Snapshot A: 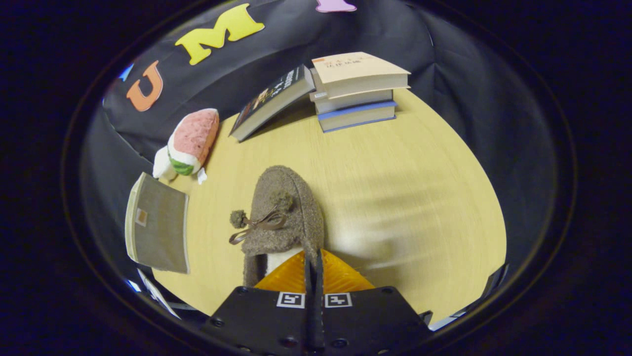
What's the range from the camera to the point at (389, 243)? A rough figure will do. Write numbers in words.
seven inches
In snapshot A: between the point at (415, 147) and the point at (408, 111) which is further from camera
the point at (408, 111)
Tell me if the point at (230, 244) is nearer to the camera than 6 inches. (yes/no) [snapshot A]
no
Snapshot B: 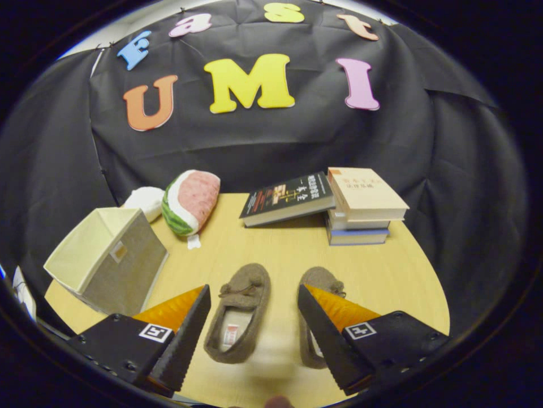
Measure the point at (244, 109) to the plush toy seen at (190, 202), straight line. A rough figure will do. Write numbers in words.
nineteen inches
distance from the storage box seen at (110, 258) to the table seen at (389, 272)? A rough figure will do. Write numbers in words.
twenty-two inches
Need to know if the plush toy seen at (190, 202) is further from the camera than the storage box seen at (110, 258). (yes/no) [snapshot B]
yes
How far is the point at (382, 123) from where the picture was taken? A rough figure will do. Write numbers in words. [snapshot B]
twenty-five inches
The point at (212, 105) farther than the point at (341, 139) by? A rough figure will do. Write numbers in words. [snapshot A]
nine inches
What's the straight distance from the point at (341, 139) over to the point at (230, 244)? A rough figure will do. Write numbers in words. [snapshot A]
twelve inches
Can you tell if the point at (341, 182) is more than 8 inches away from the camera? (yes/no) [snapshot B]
yes
